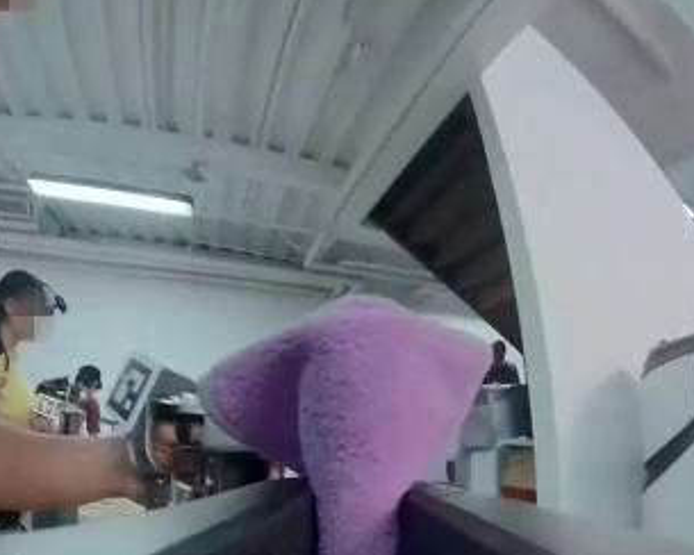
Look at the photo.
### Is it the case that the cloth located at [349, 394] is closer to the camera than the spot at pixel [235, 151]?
yes

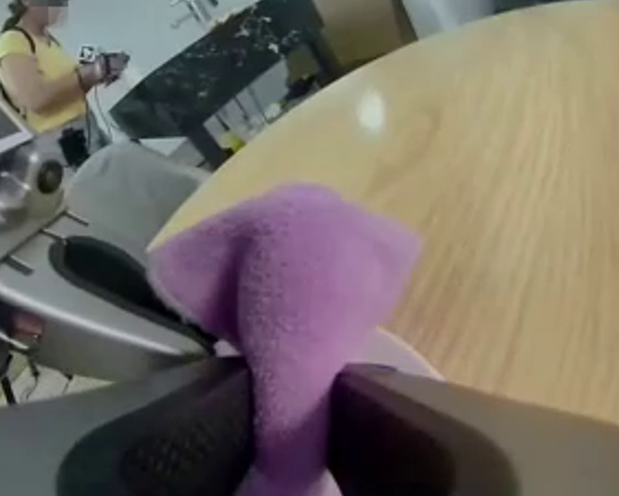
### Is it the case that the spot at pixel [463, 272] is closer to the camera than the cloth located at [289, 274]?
no

